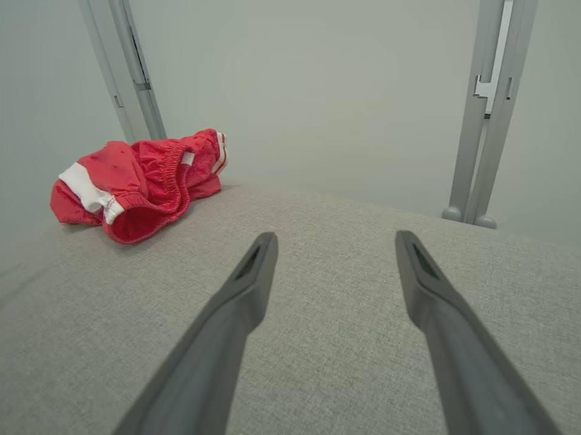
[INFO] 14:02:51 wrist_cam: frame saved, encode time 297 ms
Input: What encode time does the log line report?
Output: 297 ms
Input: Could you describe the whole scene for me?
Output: A crumpled red and white garment lies on a grey surface, towards the left. Pale panels with metal posts stand behind it, and two grey gripper fingers reach in from the bottom of the view.
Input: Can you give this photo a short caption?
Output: Crumpled red garment on grey surface
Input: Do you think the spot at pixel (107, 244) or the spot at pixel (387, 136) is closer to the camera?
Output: The spot at pixel (107, 244), I think.
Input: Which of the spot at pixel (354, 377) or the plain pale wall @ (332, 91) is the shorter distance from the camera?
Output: Looks like the spot at pixel (354, 377).
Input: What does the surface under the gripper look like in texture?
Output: It is grey with a fine, speckled texture.
